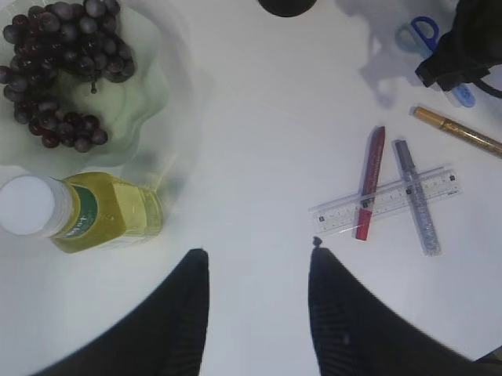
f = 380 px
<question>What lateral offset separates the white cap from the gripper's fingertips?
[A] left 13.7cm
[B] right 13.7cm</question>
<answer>[A] left 13.7cm</answer>
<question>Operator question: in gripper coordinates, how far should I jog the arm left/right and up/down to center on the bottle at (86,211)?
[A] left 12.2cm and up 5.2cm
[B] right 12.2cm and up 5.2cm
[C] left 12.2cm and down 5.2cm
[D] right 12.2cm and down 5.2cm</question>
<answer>[C] left 12.2cm and down 5.2cm</answer>
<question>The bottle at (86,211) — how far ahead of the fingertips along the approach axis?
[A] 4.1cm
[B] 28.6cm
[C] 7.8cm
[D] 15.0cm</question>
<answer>[D] 15.0cm</answer>
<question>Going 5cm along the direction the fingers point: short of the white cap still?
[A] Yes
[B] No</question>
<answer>[A] Yes</answer>
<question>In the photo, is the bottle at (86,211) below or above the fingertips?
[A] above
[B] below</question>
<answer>[A] above</answer>
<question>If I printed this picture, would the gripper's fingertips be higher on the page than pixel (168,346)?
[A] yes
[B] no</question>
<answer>[A] yes</answer>
